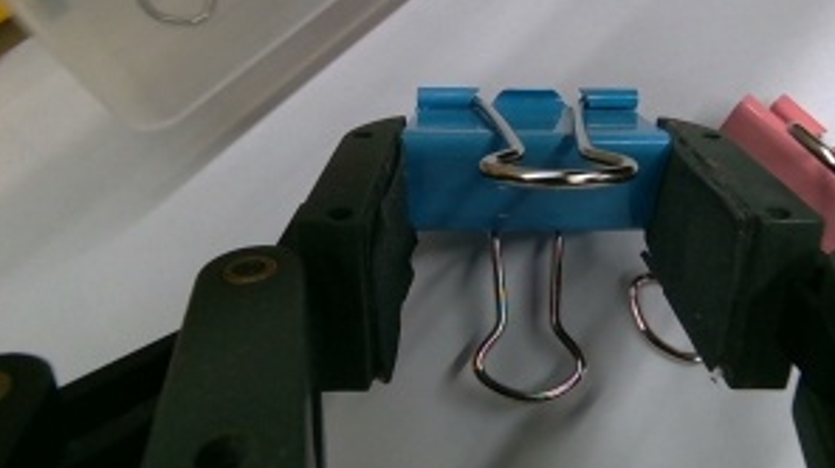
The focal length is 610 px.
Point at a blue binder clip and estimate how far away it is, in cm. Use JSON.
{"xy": [568, 148], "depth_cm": 9.7}
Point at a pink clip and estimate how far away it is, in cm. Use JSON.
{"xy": [779, 133], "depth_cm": 10.5}
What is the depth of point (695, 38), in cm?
14.3
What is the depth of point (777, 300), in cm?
7.2
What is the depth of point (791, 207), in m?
0.073
